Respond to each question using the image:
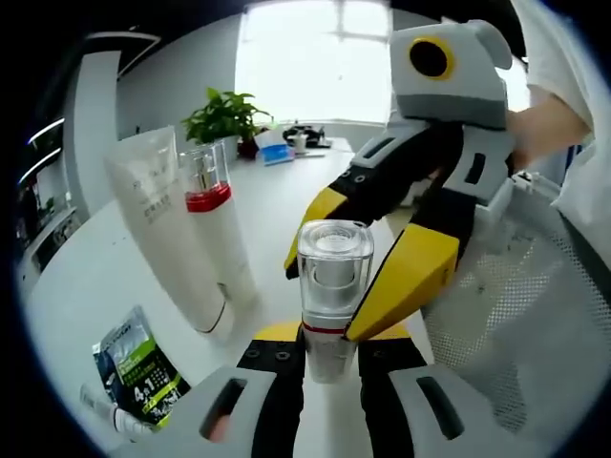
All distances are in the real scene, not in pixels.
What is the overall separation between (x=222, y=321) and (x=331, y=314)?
0.136 metres

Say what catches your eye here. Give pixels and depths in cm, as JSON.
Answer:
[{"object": "upright white tube", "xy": [162, 229], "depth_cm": 9.0}]

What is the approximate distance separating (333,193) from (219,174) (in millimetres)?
98

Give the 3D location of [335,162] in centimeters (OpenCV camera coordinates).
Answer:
(4.0, -28.7, 76.4)

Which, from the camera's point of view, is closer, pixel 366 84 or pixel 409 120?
pixel 409 120

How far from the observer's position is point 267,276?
0.800 ft

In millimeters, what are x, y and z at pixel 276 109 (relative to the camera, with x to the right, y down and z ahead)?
(-546, -1403, 1889)

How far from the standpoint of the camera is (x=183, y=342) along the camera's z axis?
15.0 cm

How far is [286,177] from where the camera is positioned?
584 mm

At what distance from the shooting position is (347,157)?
0.857m

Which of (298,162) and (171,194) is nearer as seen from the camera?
(171,194)

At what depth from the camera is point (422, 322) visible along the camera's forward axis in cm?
18.5

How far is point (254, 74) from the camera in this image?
1.626 metres

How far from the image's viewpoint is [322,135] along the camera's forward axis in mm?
1386

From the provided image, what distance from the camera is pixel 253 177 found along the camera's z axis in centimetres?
59.1

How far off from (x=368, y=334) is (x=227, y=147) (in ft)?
3.028

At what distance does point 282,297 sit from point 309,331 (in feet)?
0.487

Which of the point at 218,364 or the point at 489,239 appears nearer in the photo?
the point at 489,239
